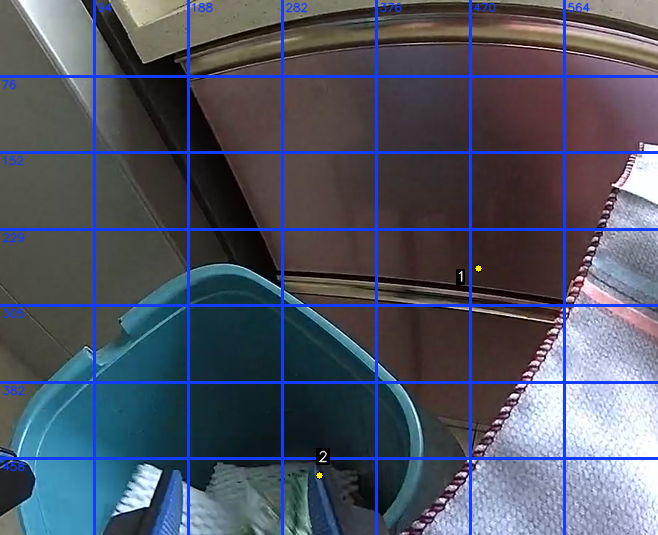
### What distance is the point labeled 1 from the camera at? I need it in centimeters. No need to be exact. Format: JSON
{"estimate_cm": 48}

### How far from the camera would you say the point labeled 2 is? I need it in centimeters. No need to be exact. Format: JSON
{"estimate_cm": 10}

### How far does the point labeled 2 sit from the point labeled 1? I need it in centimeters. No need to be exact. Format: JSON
{"estimate_cm": 42}

